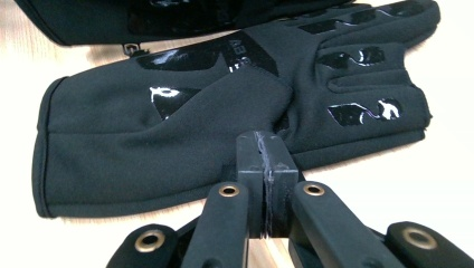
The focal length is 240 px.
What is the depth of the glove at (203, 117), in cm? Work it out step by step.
True size ≈ 22.9 cm
Endpoints: (34, 162), (403, 66)
Size in the image = √((403 − 34)² + (162 − 66)²) = 381 px
Depth = focal length × true size ÷ size in the image = 240 × 22.9 ÷ 381 = 14.4 cm
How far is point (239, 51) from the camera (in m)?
0.171
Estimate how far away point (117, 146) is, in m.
0.120
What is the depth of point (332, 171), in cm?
14.6
